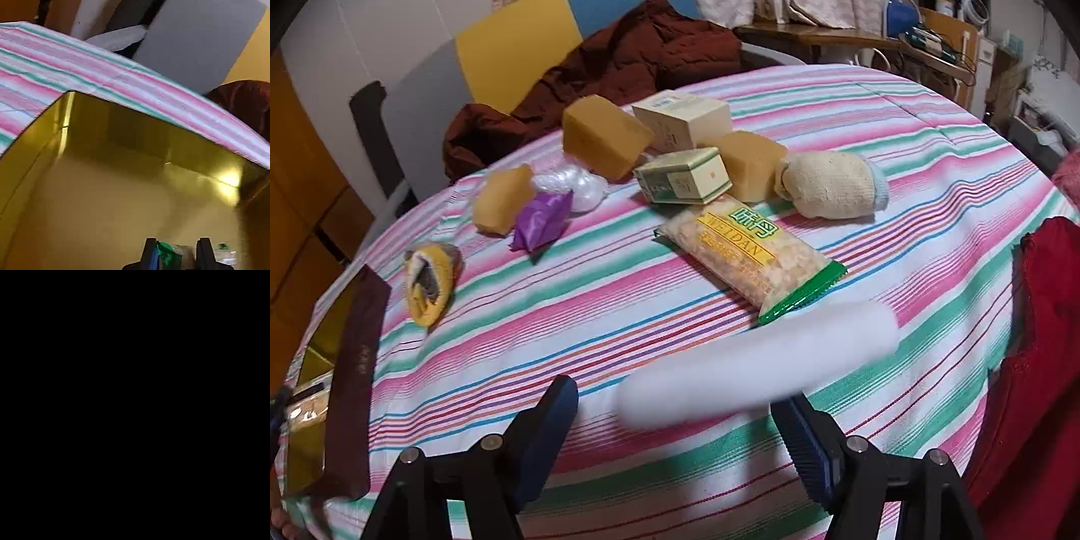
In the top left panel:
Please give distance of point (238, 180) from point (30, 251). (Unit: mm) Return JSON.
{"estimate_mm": 257}
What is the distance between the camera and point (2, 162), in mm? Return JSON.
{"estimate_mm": 155}
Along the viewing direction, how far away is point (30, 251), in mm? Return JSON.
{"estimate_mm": 153}
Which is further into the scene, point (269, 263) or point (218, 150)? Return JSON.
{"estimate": "point (218, 150)"}
